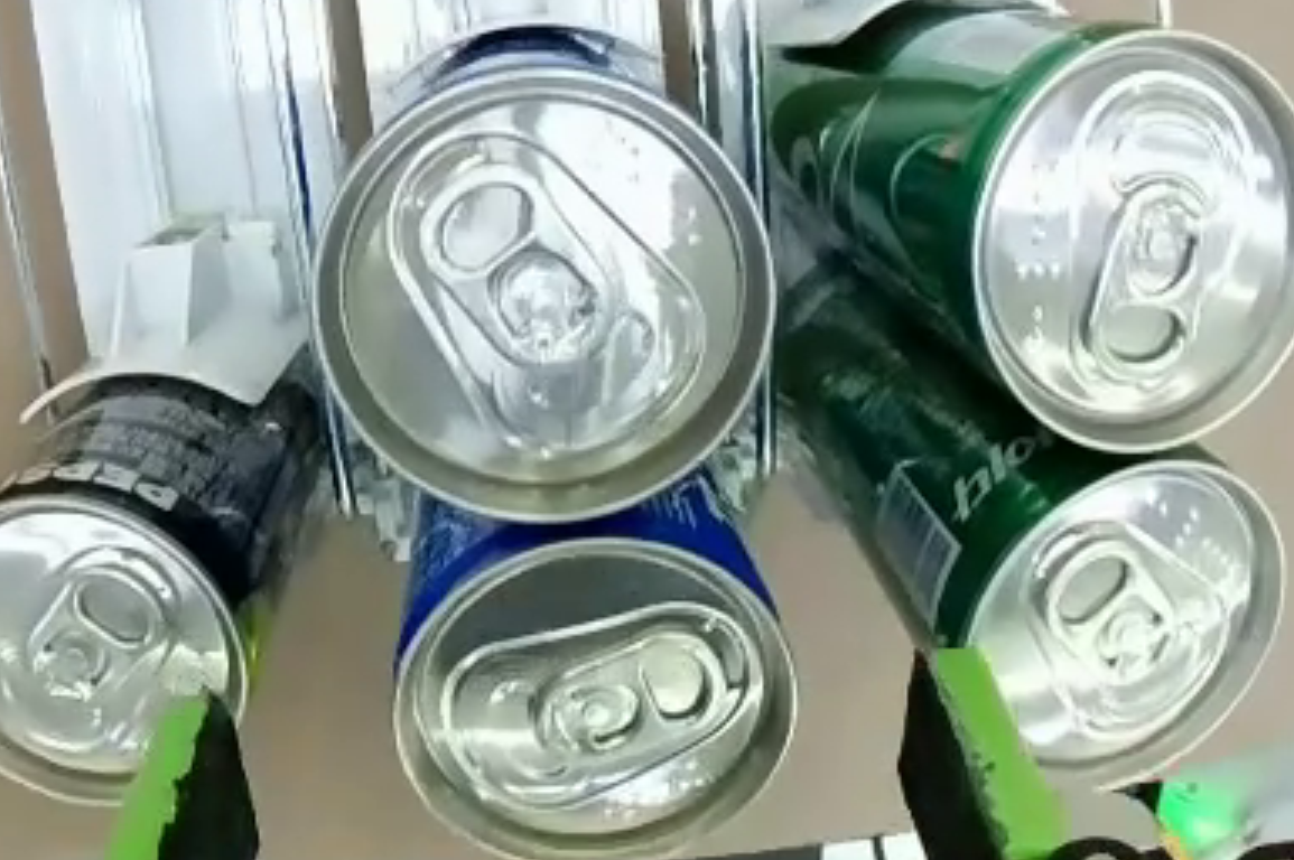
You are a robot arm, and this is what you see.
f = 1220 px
the can at (542, 260) physical width (centimetres)	5
